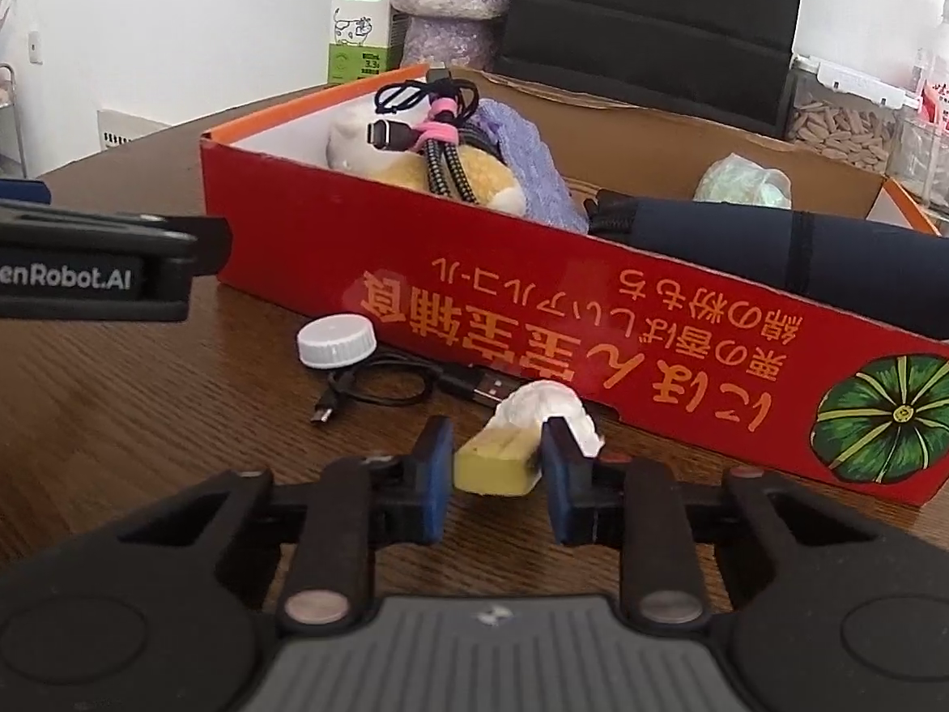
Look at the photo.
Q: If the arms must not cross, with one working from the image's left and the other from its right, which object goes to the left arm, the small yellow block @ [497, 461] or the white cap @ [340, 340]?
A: the white cap
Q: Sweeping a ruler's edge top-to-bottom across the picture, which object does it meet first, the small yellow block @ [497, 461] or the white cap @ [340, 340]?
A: the white cap
